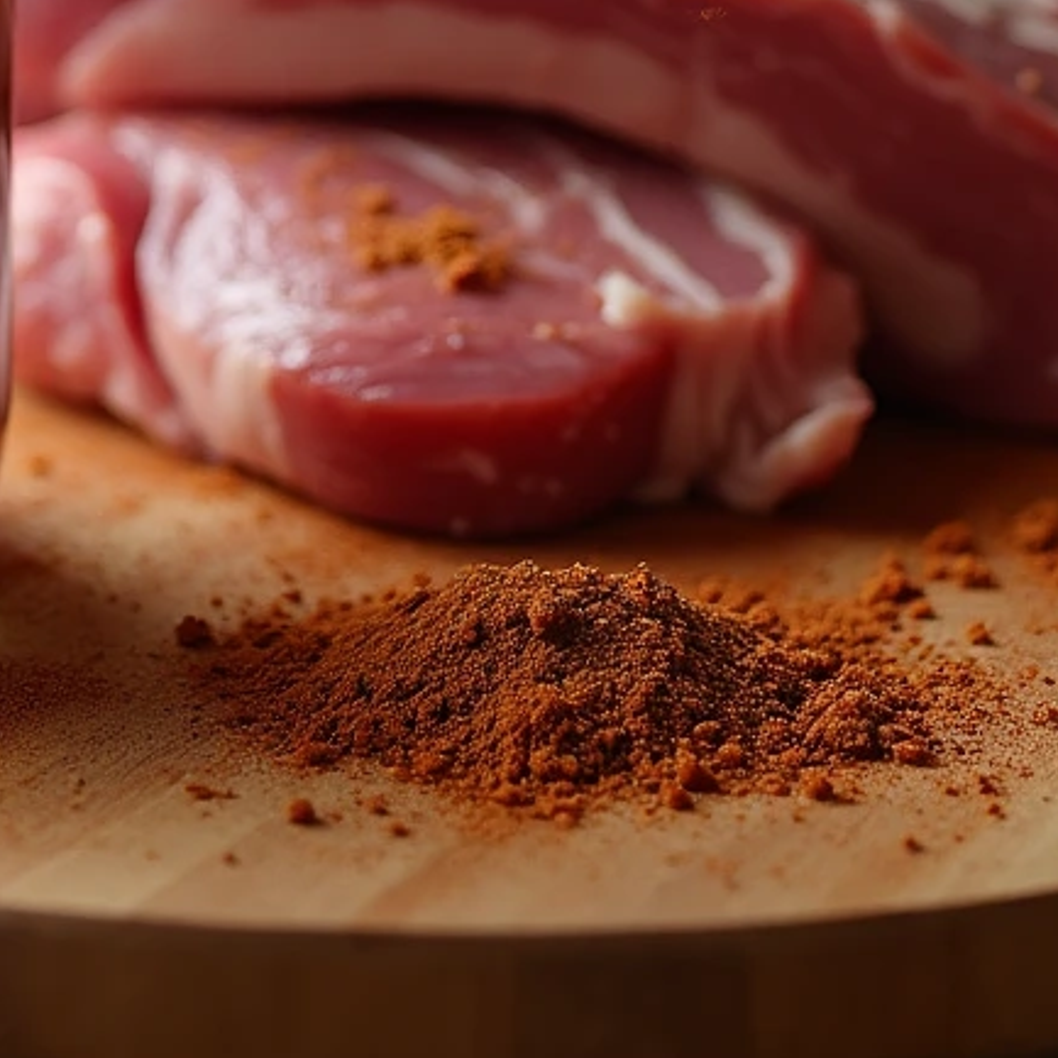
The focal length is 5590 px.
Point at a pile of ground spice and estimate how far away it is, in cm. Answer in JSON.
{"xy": [585, 690], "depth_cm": 56.9}
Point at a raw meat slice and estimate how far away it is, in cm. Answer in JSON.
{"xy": [707, 8], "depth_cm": 65.2}
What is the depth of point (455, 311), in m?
0.629
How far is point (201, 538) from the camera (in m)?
0.628
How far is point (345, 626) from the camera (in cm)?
59.9
